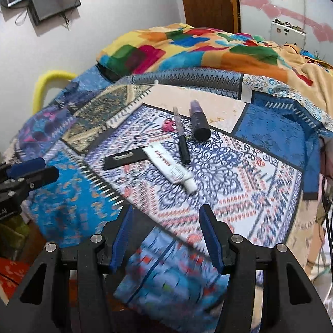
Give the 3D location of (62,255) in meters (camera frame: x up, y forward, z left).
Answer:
(-0.048, 0.061, 0.056)

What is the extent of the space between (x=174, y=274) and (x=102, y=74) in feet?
2.576

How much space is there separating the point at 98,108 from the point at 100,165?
190 millimetres

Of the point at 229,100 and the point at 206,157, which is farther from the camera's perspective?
the point at 229,100

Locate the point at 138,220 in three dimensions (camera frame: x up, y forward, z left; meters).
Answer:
(-0.065, 0.180, 0.033)

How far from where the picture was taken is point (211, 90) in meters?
0.356

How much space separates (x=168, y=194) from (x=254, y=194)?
0.107 m

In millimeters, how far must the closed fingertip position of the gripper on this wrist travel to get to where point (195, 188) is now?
67

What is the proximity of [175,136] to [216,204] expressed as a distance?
11.9 cm

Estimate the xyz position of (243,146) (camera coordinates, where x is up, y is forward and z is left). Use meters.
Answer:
(0.030, 0.210, -0.112)

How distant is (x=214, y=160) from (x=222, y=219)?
0.264 ft

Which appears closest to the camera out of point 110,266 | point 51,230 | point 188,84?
point 110,266

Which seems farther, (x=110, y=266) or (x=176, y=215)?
(x=176, y=215)

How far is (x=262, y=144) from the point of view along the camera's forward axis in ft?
0.670

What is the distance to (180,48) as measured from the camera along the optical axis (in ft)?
1.523

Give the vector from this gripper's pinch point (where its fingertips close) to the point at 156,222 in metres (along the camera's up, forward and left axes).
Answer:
(-0.025, 0.047, 0.011)

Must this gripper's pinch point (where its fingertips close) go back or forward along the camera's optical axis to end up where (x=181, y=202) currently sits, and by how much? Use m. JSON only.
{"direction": "forward", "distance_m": 0.054}

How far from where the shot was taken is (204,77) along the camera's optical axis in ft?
1.143

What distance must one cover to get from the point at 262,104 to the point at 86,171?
0.375 m

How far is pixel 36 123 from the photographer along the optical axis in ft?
1.136

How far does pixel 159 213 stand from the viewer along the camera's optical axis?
18.0cm

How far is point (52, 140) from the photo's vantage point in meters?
0.317

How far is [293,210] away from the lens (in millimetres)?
146

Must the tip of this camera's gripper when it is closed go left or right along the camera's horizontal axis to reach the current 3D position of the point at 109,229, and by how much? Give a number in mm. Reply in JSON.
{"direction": "left", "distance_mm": 33}

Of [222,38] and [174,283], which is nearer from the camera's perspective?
[174,283]

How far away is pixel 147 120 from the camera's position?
0.272m

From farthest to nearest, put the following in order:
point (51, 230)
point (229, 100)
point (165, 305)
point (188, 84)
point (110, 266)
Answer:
point (188, 84)
point (229, 100)
point (51, 230)
point (165, 305)
point (110, 266)
